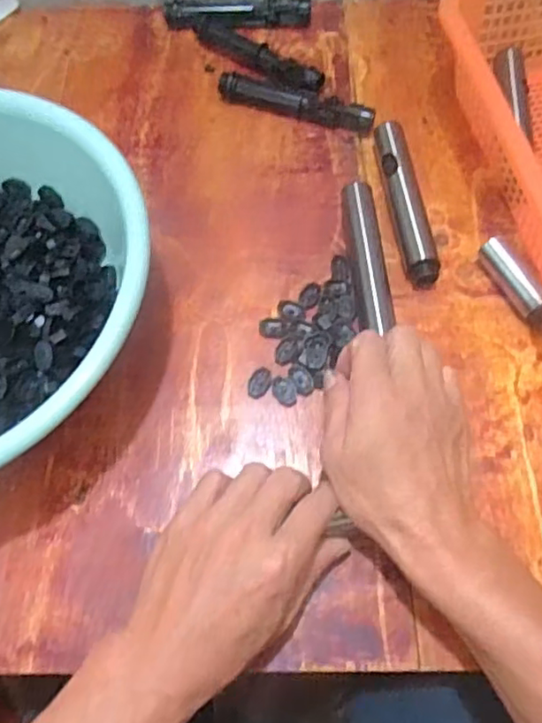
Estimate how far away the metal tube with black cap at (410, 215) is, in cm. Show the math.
Edge pixels: (383, 123), (428, 287)
Actual span ≈ 14.1 cm
Span in the image = √((428 − 383)² + (287 − 123)²) = 170 px
Focal length ≈ 610 px
Distance from the camera = focal length × actual span / span in the image = 610 × 14.1 / 170 = 50.6 cm
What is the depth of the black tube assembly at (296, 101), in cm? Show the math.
Edge pixels: (218, 83), (373, 123)
Actual span ≈ 14.5 cm
Span in the image = √((373 − 218)² + (123 − 83)²) = 160 px
Distance from the camera = focal length × actual span / span in the image = 610 × 14.5 / 160 = 55.3 cm
